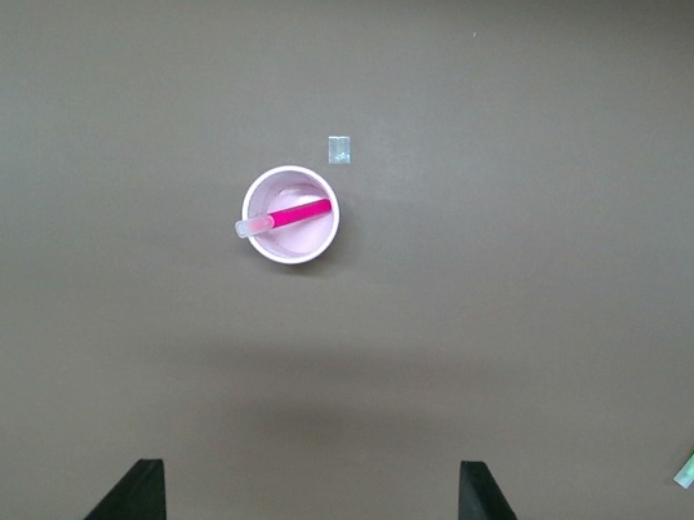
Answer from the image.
Q: Which is nearer in depth, the point at (65,435) or the marker at (292,214)?
[a] the point at (65,435) [b] the marker at (292,214)
A: [b] the marker at (292,214)
Q: At what distance from the camera does the point at (276,492) appear?
[a] 0.57 m [b] 2.62 m [c] 0.95 m [d] 1.58 m
A: [a] 0.57 m
Q: What's the range from the camera to the point at (421,29)?
[a] 0.55 m [b] 0.33 m [c] 0.20 m [d] 0.12 m
A: [a] 0.55 m
Q: what is distance of the point at (21,168) to the camera
[a] 0.28 m [b] 0.57 m
A: [b] 0.57 m
Q: Which is further off, the point at (186,289) or the point at (107,516)?
[a] the point at (107,516) [b] the point at (186,289)
A: [b] the point at (186,289)
Q: What depth would a depth sensor at the camera report for the point at (516,160)?
[a] 1.19 m [b] 0.26 m [c] 0.12 m [d] 0.55 m
A: [d] 0.55 m
Q: Report the point-to-point distance between the marker at (292,214) and the point at (107,516).
[a] 0.75 m [b] 0.40 m
A: [b] 0.40 m
